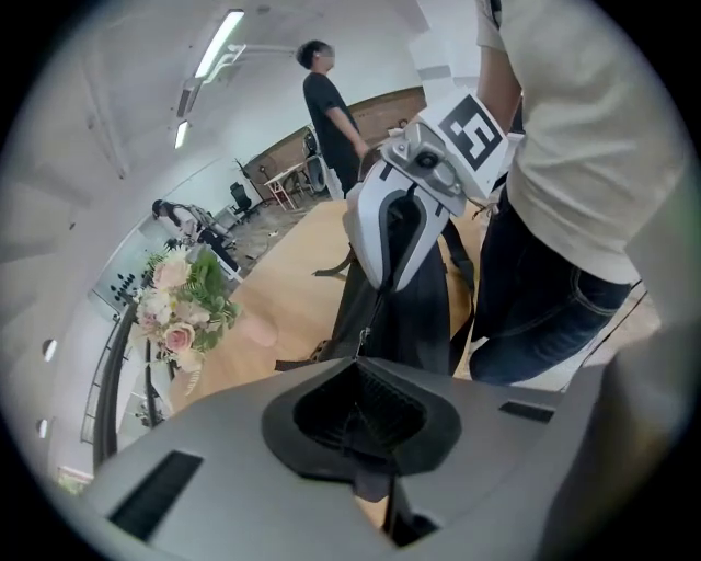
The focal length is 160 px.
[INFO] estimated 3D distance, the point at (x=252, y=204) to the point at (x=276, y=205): 1.03 m.
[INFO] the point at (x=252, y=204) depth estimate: 4.33 m.
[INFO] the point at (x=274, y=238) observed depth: 2.73 m.
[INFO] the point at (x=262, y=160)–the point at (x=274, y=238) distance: 2.47 m.
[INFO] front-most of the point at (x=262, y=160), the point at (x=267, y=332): The point at (x=267, y=332).
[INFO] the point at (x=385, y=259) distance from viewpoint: 0.14 m.
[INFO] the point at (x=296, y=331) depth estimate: 0.39 m.
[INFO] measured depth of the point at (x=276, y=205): 4.06 m.
